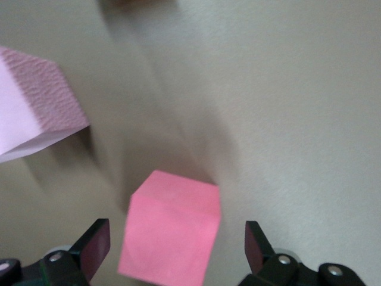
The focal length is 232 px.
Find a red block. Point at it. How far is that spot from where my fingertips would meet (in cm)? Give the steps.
Where the fingertips would meet: at (177, 232), depth ≈ 16.4 cm
Red block: at (170, 232), depth ≈ 14.1 cm
Ahead = object depth - fingertip depth = 14.1 - 16.4 = -2.3 cm
Right of the fingertips ≈ -0.3 cm
Down from the fingertips ≈ -0.9 cm
Straight-line distance = sqrt(ahead^2 + right^2 + down^2) = sqrt((-2.3)^2 + (-0.3)^2 + (-0.9)^2) = 2.5 cm
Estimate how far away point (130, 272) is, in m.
0.147
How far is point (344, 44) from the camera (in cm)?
17.8
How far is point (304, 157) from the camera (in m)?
0.195
